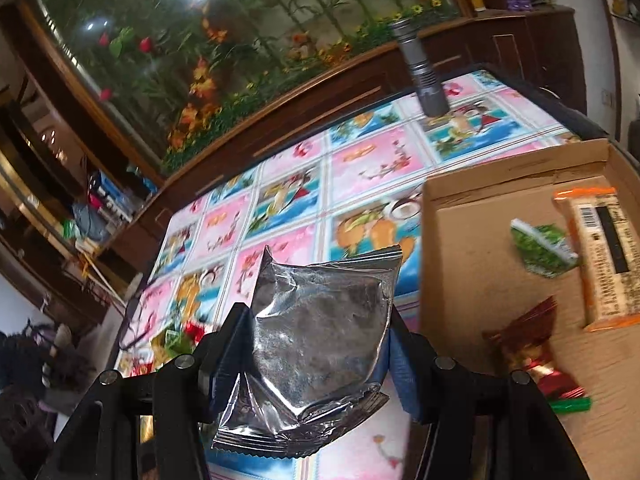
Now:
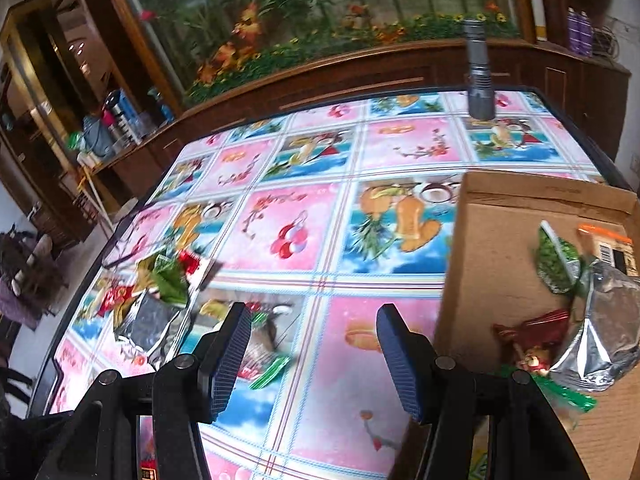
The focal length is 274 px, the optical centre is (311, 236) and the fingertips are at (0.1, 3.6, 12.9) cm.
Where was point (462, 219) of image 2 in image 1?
[430, 230]
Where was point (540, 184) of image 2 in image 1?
[503, 168]
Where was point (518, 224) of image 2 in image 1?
[490, 215]
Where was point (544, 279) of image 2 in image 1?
[529, 267]
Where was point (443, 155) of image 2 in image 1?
[406, 166]
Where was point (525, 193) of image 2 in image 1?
[490, 182]
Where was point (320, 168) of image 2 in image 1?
[295, 212]
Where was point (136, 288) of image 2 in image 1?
[154, 364]
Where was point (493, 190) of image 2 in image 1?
[456, 190]
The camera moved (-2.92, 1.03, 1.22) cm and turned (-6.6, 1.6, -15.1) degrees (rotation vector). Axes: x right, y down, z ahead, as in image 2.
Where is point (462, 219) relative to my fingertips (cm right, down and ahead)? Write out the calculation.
Match in image 1: (430, 230)
Lens distortion: too large to triangulate
Estimated depth ≈ 19.9 cm
Right of the camera ≈ 12.3 cm
Down from the camera ≈ -1.4 cm
Offset = (right, down, depth) − fingertips = (12.3, -1.4, 19.9) − (0.1, 3.6, 12.9) = (12.2, -5.0, 7.0) cm
Would closing now pinch that exact spot? no
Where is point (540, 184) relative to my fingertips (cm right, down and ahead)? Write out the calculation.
Match in image 1: (503, 168)
Lens distortion: too large to triangulate
Estimated depth ≈ 17.4 cm
Right of the camera ≈ 20.1 cm
Down from the camera ≈ -4.6 cm
Offset = (right, down, depth) − fingertips = (20.1, -4.6, 17.4) − (0.1, 3.6, 12.9) = (20.0, -8.2, 4.5) cm
Would closing now pinch that exact spot? no
